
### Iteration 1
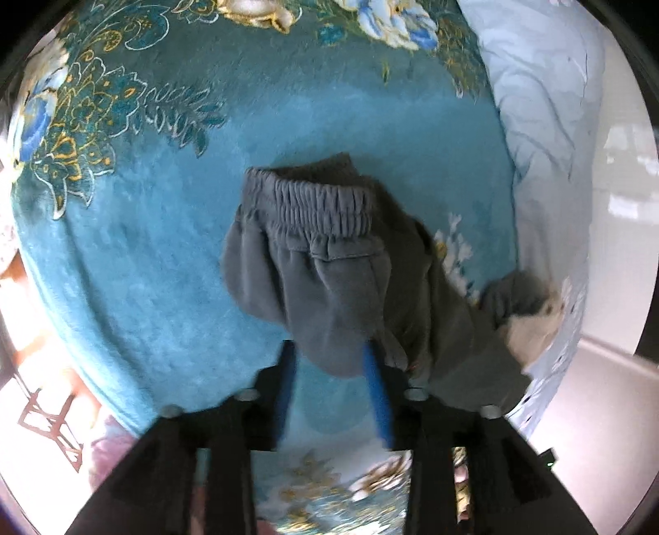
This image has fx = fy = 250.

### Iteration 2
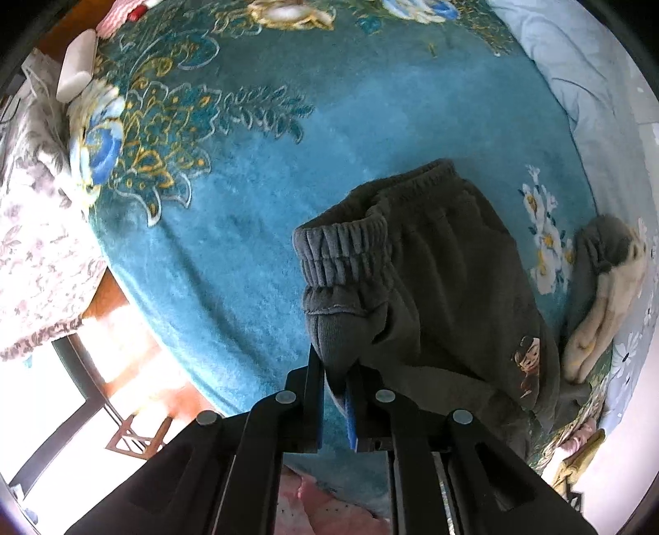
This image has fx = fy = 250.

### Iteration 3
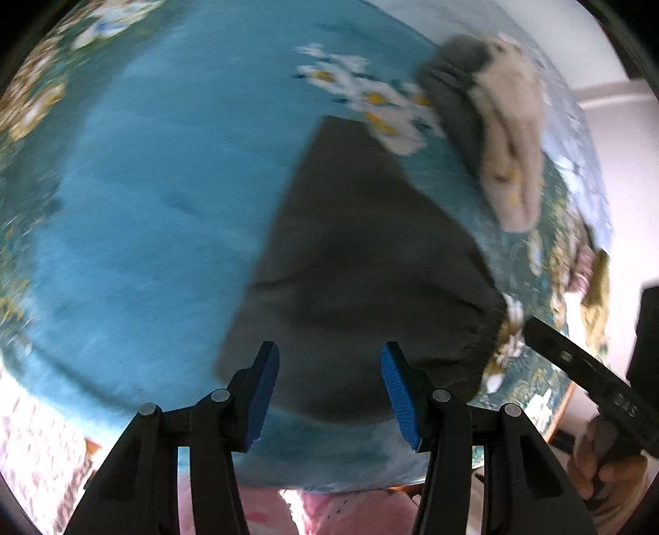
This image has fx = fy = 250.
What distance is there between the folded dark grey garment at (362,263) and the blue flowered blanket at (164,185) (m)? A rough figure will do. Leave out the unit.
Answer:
0.20
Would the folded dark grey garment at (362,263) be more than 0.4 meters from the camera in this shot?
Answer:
no
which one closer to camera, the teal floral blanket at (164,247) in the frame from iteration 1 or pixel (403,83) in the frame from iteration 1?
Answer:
teal floral blanket at (164,247) in the frame from iteration 1
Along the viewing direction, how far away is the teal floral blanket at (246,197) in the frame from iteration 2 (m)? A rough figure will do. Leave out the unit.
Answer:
0.22
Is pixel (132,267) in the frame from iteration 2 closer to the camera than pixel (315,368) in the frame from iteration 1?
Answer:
yes
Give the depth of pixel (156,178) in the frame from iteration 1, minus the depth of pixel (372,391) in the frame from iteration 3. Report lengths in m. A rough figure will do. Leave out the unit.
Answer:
-0.07
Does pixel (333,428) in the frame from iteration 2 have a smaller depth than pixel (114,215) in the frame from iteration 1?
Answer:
no
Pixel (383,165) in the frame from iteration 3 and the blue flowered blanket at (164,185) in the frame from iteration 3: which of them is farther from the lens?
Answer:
pixel (383,165) in the frame from iteration 3
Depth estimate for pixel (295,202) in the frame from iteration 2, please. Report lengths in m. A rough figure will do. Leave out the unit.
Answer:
0.22
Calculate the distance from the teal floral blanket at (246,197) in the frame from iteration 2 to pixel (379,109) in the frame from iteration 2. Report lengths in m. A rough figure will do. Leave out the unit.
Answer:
0.17
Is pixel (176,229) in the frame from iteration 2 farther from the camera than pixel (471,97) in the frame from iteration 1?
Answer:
no
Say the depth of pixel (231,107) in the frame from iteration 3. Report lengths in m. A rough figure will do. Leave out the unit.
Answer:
0.19
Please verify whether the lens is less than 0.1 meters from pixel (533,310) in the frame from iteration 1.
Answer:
no
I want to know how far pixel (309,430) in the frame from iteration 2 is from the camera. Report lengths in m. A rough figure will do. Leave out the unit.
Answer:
0.07
